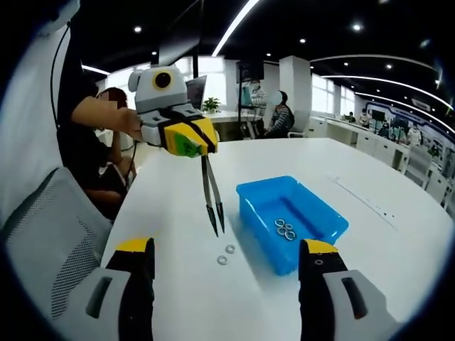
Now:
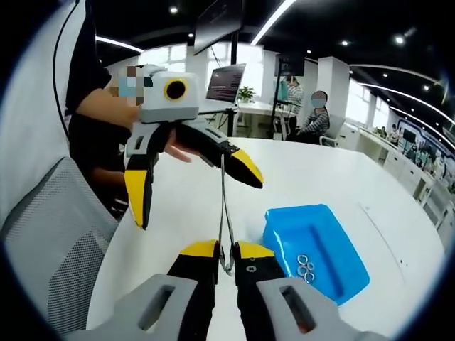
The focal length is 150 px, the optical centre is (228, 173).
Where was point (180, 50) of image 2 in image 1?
[144, 69]
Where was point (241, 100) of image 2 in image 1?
[207, 111]
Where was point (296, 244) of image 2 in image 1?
[272, 211]
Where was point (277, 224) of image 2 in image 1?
[249, 196]
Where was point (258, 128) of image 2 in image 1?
[227, 135]
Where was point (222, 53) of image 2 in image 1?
[184, 68]
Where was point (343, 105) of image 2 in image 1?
[307, 100]
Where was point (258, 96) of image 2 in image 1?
[223, 106]
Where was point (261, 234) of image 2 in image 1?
[237, 210]
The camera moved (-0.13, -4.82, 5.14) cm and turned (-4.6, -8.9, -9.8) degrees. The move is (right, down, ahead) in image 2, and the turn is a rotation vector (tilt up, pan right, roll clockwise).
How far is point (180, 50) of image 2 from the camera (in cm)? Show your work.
Same point in image 1: (144, 69)
Lens distortion: too large to triangulate
Estimated depth ≈ 306.5 cm
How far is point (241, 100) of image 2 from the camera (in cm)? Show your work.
Same point in image 1: (207, 111)
Lens distortion: too large to triangulate
Estimated depth ≈ 280.3 cm
